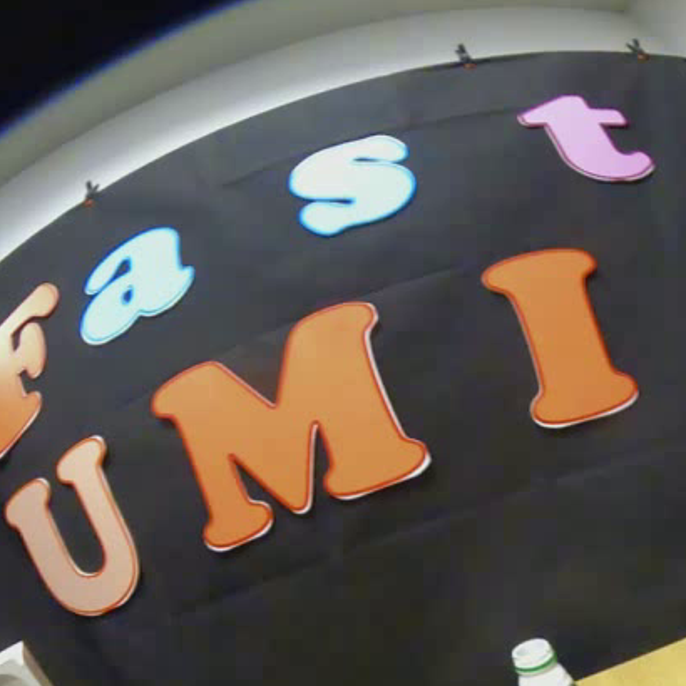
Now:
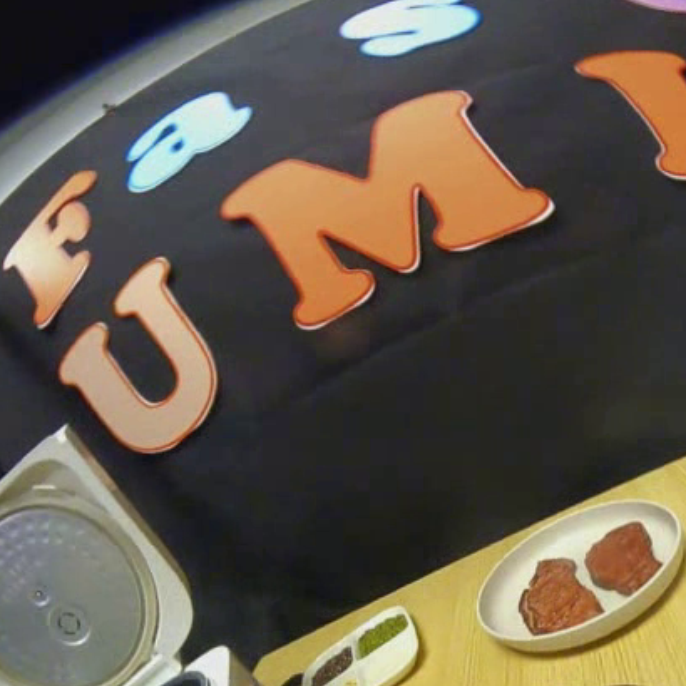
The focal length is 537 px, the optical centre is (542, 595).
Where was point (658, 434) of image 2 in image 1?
[498, 671]
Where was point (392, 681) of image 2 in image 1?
out of view
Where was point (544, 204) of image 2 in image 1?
[421, 458]
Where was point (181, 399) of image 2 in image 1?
[108, 577]
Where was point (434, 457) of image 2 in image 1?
[310, 673]
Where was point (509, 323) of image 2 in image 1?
[379, 571]
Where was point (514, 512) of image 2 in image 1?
out of view
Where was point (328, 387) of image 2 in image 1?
[229, 600]
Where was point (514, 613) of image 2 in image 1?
out of view
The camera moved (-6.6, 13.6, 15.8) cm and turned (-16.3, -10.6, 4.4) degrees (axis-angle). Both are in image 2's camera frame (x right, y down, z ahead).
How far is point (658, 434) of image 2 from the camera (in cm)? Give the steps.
Same point in image 1: (498, 671)
Lens distortion: too large to triangulate
Depth ≈ 66.0 cm
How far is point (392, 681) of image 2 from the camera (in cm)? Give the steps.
Same point in image 1: out of view, so can't triangulate
Depth ≈ 50.1 cm
